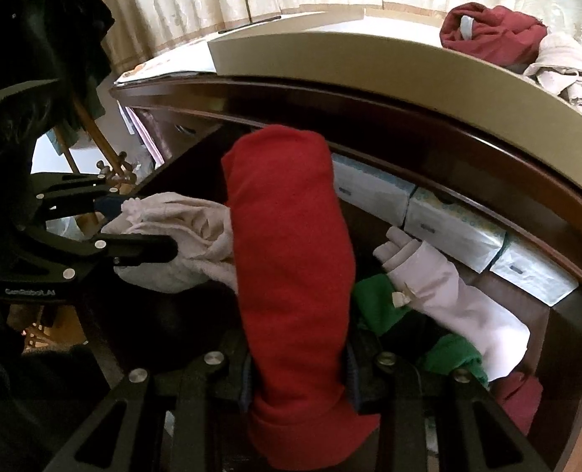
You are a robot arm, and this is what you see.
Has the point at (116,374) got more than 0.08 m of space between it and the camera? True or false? True
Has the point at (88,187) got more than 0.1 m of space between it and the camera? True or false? True
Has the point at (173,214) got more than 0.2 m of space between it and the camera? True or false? False
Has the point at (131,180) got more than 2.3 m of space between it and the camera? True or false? False
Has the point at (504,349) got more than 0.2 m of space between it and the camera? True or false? False
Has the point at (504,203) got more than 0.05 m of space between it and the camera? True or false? True
